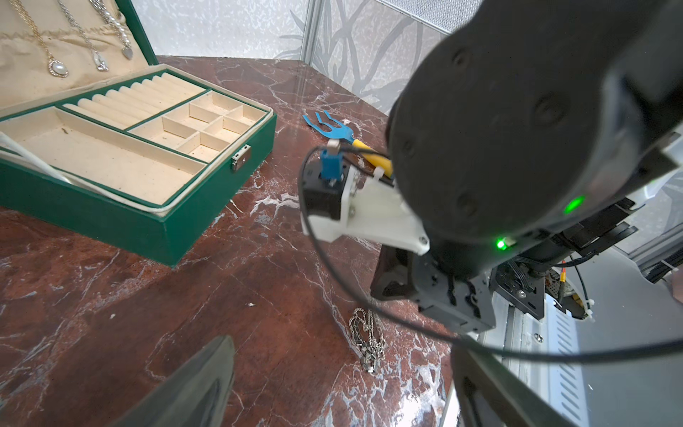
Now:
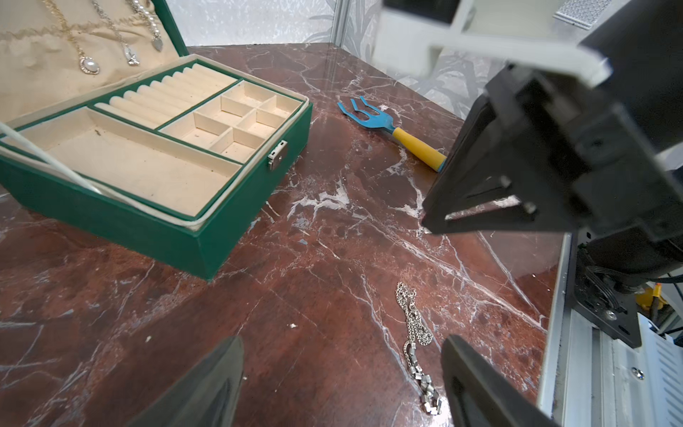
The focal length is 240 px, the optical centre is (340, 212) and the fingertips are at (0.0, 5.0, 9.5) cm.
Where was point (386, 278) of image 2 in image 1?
[338, 266]
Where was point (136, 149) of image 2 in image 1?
[103, 147]
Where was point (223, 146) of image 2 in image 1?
[190, 147]
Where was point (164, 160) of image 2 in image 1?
[132, 158]
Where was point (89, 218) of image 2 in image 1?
[54, 208]
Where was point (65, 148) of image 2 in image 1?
[31, 143]
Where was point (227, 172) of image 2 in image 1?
[193, 170]
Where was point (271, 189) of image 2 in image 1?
[235, 189]
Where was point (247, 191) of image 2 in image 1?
[211, 186]
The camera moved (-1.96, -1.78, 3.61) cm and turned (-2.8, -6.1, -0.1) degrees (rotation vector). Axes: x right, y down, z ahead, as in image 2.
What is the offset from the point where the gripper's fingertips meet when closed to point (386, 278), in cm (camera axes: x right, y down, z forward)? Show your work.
Same point in image 1: (338, 266)
Lens distortion: small
Corrected for the turn = (338, 266) rotated by (2.8, 6.1, 0.1) degrees = (363, 254)
Disparity in y = 254 - 278 = -24 px
Pixels from centre = 254 - 212 = 42 px
Depth = (focal length * move down - pixels from centre * move ahead) / disparity = (240 * (-1.78) - 42 * 3.61) / (-24) = (-427.2 - 151.62) / (-24) = -578.82 / (-24) = 24.1 cm
Right of the camera: about 4.7 cm
Down from the camera: about 6.2 cm
Offset = (right, down, depth) - fingertips = (4.7, 6.2, 24.1) - (0.0, 5.0, 9.5) = (4.7, 1.2, 14.6) cm
Would closing now pinch that exact spot? no
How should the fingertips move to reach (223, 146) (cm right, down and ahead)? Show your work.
Same point in image 1: (190, 147)
Lens distortion: small
Corrected for the turn = (190, 147) rotated by (2.8, 6.1, 0.1) degrees = (222, 138)
Disparity in y = 138 - 146 = -8 px, too small to triangulate
Estimated depth: about 23.9 cm
Right of the camera: about -11.7 cm
Down from the camera: about -6.2 cm
Offset = (right, down, depth) - fingertips = (-11.7, -6.2, 23.9) - (0.0, 5.0, 9.5) = (-11.7, -11.2, 14.4) cm
Would closing now pinch that exact spot? no
